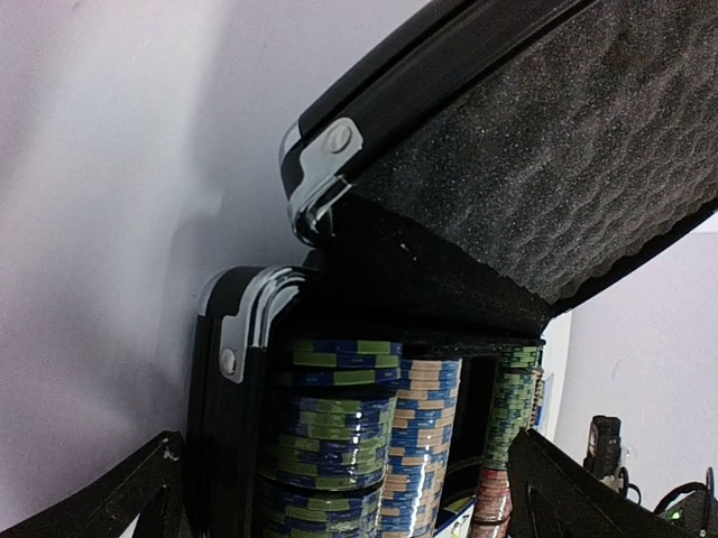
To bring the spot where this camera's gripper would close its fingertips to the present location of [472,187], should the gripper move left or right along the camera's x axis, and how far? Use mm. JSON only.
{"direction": "right", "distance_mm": 41}

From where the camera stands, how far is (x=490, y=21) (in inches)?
2.67

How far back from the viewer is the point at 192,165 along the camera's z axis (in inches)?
3.95

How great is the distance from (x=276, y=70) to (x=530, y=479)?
15.0cm

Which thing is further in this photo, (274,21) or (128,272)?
(274,21)

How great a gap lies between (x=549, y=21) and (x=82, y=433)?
14.7 cm

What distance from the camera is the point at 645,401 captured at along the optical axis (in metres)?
0.57

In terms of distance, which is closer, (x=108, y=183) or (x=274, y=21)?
(x=108, y=183)

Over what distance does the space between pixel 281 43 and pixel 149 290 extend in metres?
0.10

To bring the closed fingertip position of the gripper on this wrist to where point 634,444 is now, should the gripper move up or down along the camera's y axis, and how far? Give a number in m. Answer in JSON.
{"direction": "down", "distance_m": 0.310}

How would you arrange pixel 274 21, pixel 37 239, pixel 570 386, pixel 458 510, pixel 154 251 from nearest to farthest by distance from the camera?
pixel 37 239, pixel 154 251, pixel 274 21, pixel 458 510, pixel 570 386

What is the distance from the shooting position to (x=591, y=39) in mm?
75

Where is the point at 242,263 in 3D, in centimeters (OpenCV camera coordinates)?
(-3.2, 0.0, 11.4)

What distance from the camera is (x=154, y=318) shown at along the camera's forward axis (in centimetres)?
9.1

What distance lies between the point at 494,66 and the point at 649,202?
7.57 inches

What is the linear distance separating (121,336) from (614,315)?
2.804 feet

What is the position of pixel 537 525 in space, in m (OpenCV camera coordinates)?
(0.049, 0.068, 0.074)

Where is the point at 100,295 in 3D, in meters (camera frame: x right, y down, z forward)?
(-0.061, 0.008, 0.080)

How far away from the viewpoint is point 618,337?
0.65 m

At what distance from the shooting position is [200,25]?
3.86 inches

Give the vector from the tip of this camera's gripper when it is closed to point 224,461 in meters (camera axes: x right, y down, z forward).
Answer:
(-0.030, -0.003, -0.010)

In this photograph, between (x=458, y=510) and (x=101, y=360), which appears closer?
(x=101, y=360)

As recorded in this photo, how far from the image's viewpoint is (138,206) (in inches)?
3.47

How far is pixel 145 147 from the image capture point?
0.291 feet

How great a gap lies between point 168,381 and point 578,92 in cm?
14.5

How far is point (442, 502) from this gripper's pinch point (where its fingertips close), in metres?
0.14

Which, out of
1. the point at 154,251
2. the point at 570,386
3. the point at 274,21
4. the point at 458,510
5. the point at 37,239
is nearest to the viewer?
the point at 37,239
